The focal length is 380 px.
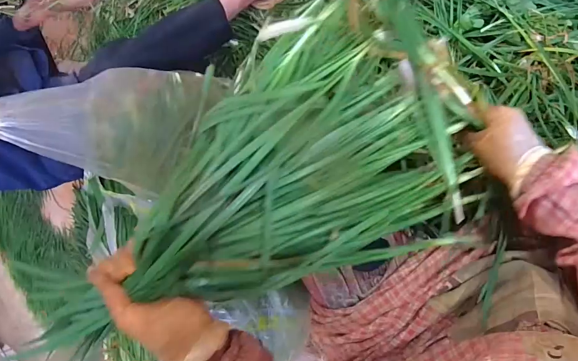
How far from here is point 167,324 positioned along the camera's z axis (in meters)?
0.284

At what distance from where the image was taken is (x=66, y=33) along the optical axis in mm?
1311

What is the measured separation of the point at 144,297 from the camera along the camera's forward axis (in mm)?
291

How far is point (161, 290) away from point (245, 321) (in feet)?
1.000

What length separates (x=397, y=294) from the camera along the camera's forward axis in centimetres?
34.7

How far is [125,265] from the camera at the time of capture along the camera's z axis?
11.28 inches

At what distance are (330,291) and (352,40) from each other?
25.2cm

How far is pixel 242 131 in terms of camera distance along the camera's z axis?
1.051 feet

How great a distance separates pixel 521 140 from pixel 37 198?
5.877 ft

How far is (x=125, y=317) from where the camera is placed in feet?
0.913

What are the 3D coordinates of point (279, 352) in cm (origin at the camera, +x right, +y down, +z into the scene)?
(-2.6, 31.8, 66.2)

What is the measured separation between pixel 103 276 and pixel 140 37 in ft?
1.569

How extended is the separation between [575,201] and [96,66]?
2.382 feet

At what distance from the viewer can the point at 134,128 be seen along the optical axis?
484 mm

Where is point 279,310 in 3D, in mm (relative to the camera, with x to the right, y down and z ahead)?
(-21, 220, 626)

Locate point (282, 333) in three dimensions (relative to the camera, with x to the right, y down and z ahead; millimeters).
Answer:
(-18, 272, 648)

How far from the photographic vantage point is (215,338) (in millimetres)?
289
